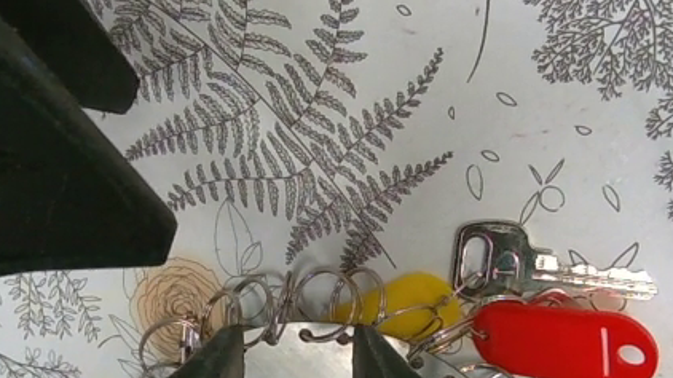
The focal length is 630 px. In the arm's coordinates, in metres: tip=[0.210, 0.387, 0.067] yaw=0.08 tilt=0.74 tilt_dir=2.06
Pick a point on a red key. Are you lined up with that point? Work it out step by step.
Red key: pixel (594, 348)
Spot straight below the gripper: (353, 289)
Gap right in the picture ~ 0.068 m
Gap up in the picture ~ -0.006 m
Picture right, in the arm's axes = (cos(yaw), sin(yaw)) = (cos(0.08), sin(0.08)) = (0.997, 0.080)
Picture up, in the arm's axes = (-sin(yaw), cos(yaw)) = (-0.080, 0.997)
Move = gap right * picture right + gap up * picture up = 0.068 * (0.997, 0.080) + (-0.006) * (-0.080, 0.997) = (0.068, -0.001) m
New position = tip + move = (0.210, 0.387) + (0.068, -0.001) = (0.278, 0.386) m
Distance to move = sqrt(0.068**2 + (-0.001)**2) = 0.068 m
Lined up (within 0.02 m)? 0.068 >= 0.02, so no
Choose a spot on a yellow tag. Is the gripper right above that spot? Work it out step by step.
Yellow tag: pixel (413, 291)
Spot straight below the gripper: (353, 289)
Gap right in the picture ~ 0.018 m
Gap up in the picture ~ 0.002 m
Picture right, in the arm's axes = (cos(yaw), sin(yaw)) = (cos(0.08), sin(0.08)) = (0.997, 0.080)
Picture up, in the arm's axes = (-sin(yaw), cos(yaw)) = (-0.080, 0.997)
Move = gap right * picture right + gap up * picture up = 0.018 * (0.997, 0.080) + 0.002 * (-0.080, 0.997) = (0.018, 0.003) m
New position = tip + move = (0.210, 0.387) + (0.018, 0.003) = (0.228, 0.390) m
Distance to move = sqrt(0.018**2 + 0.003**2) = 0.018 m
Lined up (within 0.02 m)? 0.018 < 0.02, so yes
